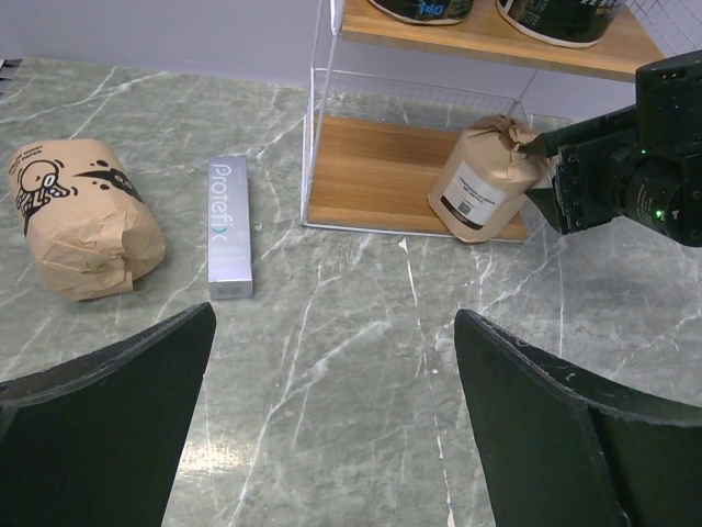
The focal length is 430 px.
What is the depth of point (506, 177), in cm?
44.2
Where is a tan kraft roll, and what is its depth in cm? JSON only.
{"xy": [93, 235], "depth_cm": 34.8}
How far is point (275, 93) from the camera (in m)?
0.635
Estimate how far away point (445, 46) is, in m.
0.328
